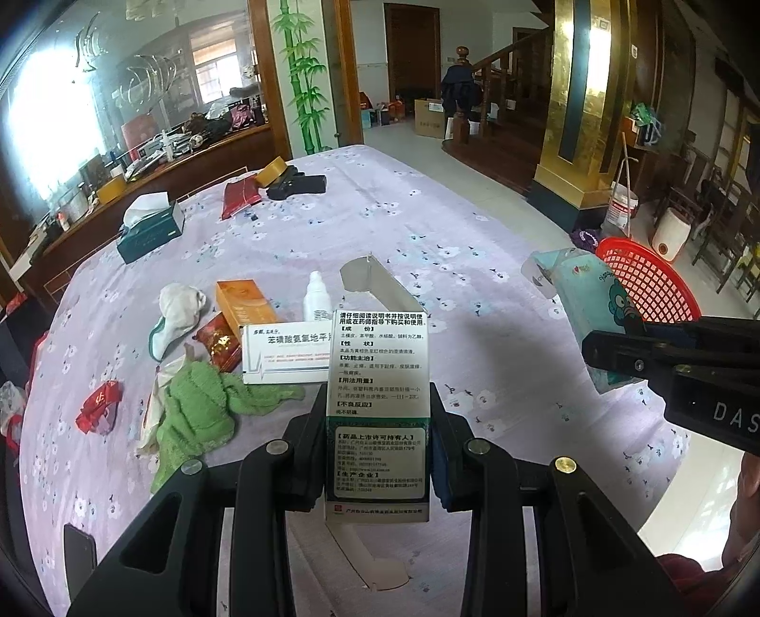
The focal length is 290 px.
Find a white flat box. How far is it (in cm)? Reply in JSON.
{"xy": [284, 353], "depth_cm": 23.3}
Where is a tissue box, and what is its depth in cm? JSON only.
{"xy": [148, 230], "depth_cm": 41.5}
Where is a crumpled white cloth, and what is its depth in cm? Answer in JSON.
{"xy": [178, 307], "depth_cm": 27.2}
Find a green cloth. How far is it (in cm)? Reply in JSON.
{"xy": [200, 413], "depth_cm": 18.1}
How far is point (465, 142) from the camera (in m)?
2.63
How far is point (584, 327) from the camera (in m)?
0.12
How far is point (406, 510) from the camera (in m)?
0.08
